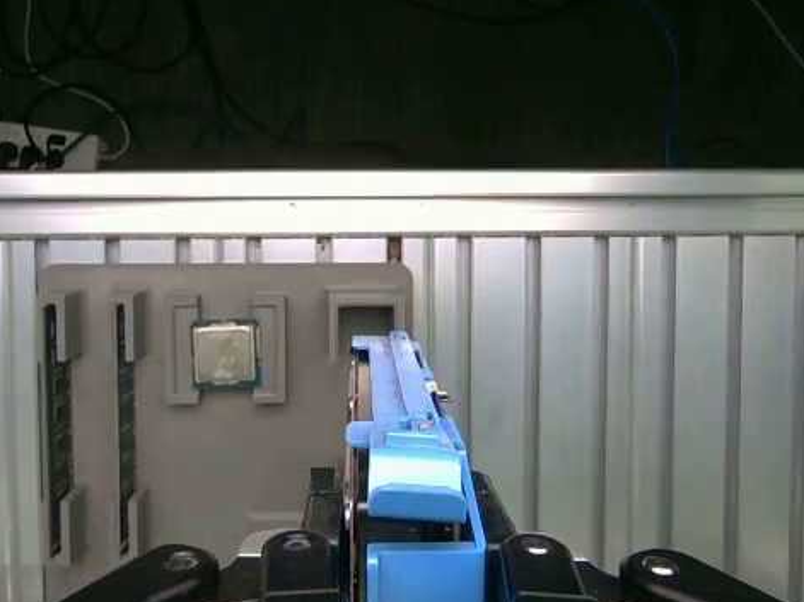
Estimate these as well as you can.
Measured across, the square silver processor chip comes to thirty-four millimetres.
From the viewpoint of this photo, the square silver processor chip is three hundred sixty-three millimetres away.
